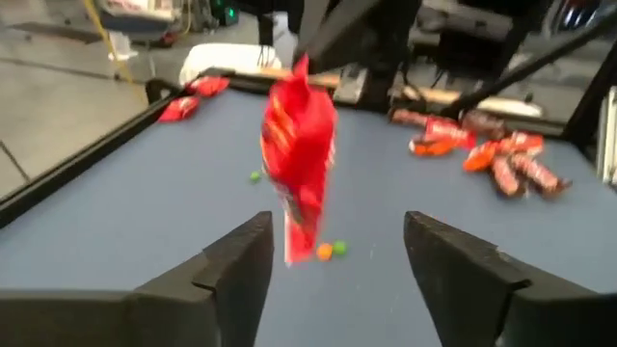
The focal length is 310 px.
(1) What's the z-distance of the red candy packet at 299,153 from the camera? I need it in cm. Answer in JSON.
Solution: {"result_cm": 9.2}
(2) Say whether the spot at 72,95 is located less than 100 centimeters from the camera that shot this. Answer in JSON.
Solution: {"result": false}
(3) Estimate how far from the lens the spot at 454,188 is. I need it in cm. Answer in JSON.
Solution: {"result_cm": 43.2}
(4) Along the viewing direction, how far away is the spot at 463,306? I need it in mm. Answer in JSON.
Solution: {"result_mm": 72}
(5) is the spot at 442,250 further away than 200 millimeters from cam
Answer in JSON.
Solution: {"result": false}
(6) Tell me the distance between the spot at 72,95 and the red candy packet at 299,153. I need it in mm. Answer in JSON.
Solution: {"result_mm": 3280}
